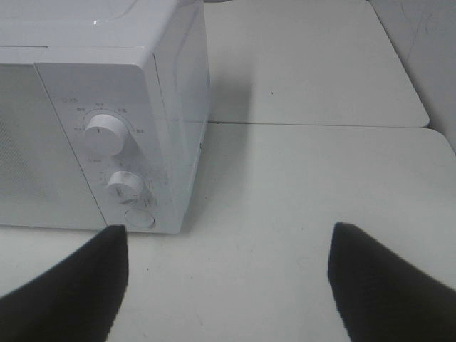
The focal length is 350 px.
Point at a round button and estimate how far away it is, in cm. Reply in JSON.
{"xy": [107, 133], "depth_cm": 32.0}
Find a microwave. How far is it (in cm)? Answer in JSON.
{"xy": [105, 78], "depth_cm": 30.0}
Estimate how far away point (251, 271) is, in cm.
42.7
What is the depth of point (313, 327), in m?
0.378
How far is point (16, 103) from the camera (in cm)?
32.7
